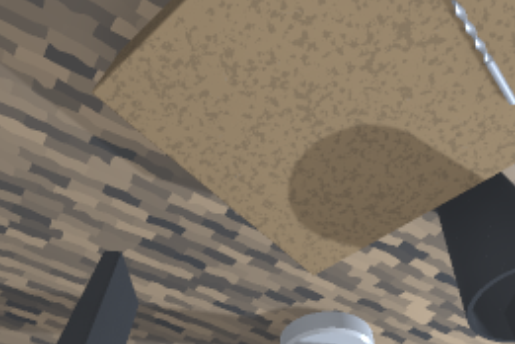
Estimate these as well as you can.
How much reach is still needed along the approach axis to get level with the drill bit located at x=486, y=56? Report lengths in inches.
4.6 in
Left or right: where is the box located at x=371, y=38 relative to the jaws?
right
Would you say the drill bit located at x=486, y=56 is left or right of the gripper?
right
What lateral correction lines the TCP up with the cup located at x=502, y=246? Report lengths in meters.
0.108 m to the right
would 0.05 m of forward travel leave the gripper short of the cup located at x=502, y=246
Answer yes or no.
yes
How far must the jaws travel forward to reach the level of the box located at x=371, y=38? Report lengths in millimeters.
119 mm
